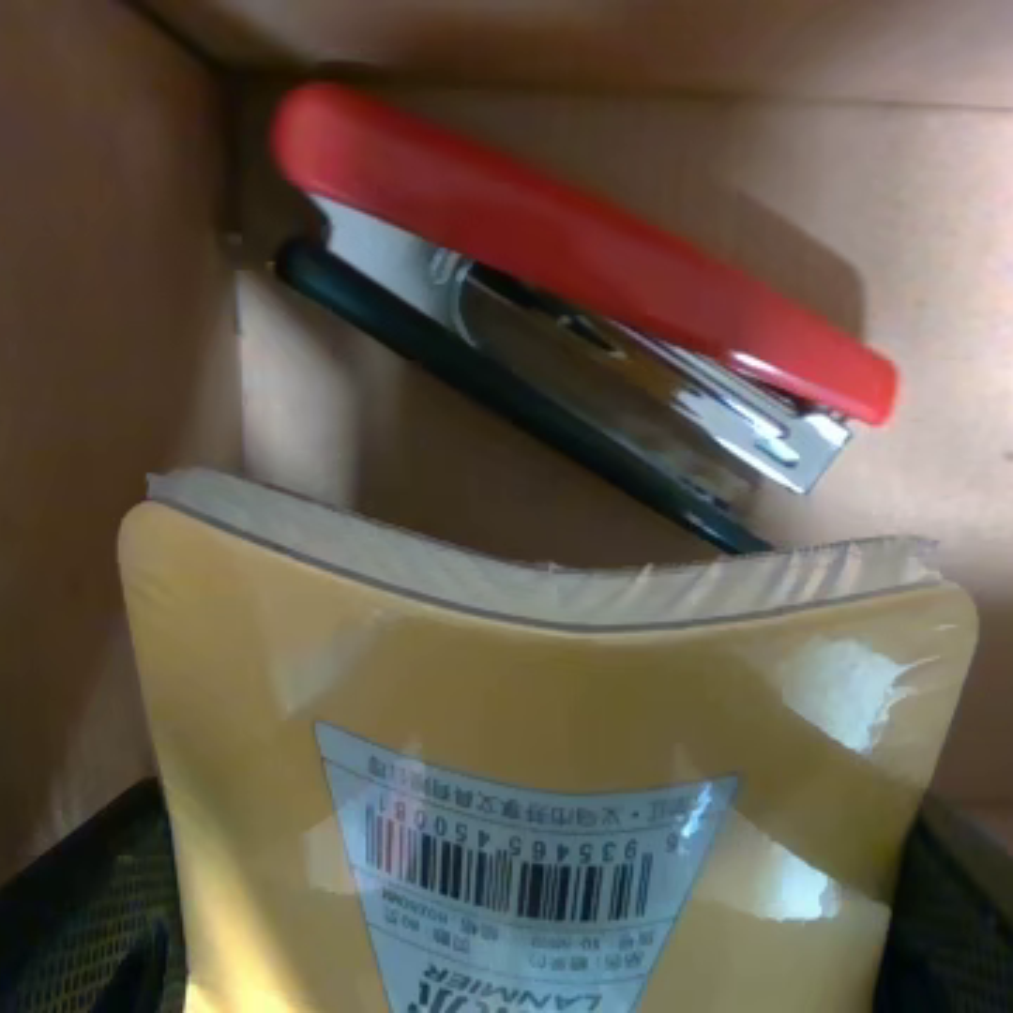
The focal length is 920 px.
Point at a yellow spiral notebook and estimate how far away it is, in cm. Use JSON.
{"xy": [547, 783], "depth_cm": 6.8}
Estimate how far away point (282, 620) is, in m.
0.071
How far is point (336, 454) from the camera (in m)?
0.163
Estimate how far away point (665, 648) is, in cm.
6.6
